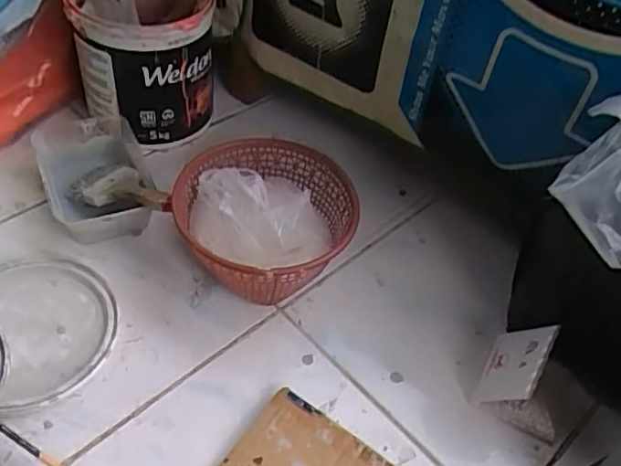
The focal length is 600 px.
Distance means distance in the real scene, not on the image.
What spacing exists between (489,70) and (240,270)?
35.4 centimetres

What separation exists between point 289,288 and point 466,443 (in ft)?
0.78

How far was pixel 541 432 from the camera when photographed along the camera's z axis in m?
0.61

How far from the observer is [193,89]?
842mm

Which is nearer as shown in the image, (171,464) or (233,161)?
(171,464)

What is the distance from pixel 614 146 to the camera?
50.1 centimetres

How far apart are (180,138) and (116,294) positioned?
279 millimetres

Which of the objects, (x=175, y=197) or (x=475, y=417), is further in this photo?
(x=175, y=197)

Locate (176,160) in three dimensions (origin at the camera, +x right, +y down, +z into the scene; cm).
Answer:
(-19.4, -10.5, 86.8)

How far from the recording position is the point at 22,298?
63.4 centimetres

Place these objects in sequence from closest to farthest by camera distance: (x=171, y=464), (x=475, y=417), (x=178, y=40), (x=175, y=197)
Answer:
(x=171, y=464), (x=475, y=417), (x=175, y=197), (x=178, y=40)

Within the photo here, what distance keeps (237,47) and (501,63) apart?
1.358 ft

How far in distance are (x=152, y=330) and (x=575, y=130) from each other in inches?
19.11

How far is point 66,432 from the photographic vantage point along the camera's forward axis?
556mm

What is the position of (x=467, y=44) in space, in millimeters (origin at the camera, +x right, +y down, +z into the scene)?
(175, -211, 669)

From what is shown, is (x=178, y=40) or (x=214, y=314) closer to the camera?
(x=214, y=314)

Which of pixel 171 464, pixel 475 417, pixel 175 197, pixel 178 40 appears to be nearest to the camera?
pixel 171 464

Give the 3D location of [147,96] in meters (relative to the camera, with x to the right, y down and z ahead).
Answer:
(-0.217, -0.182, 0.796)

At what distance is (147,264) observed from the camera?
0.67 m

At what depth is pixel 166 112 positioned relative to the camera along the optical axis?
32.36 inches

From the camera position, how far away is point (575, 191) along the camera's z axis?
498 millimetres

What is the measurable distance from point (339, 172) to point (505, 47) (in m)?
0.23

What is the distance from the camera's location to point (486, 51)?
65.6 cm
